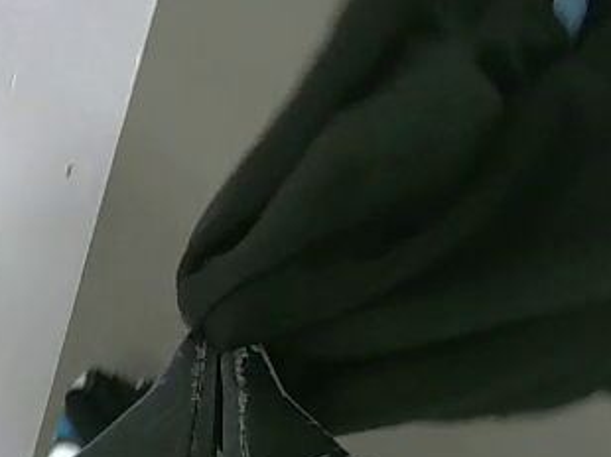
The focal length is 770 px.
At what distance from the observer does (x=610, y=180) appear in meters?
0.306

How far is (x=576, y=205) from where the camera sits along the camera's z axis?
307 millimetres

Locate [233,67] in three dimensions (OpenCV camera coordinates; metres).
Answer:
(-0.048, -0.105, 0.507)

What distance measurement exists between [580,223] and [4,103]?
0.368 metres

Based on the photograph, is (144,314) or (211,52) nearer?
(211,52)

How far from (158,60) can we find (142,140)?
6.0cm

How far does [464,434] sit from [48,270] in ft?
1.134

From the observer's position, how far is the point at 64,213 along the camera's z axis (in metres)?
0.577

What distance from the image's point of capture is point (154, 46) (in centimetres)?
55.2

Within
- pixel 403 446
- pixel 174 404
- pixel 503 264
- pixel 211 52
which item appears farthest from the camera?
pixel 211 52

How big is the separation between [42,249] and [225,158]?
6.82 inches

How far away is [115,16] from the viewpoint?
531mm

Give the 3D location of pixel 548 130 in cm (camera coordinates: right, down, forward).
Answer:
(9.2, -3.7, 30.6)

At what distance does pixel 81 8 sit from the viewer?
50.8cm

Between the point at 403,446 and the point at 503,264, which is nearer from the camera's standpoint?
the point at 503,264

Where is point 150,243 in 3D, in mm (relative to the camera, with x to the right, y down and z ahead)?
(-115, 11, 564)

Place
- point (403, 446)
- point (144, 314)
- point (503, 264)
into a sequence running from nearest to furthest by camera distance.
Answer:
point (503, 264)
point (403, 446)
point (144, 314)

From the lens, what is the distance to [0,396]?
2.021ft

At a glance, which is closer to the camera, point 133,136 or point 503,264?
point 503,264

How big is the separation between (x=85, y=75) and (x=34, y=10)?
0.064 m

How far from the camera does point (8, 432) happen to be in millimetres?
643

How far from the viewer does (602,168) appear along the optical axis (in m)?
0.306

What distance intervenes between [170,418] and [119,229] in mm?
507
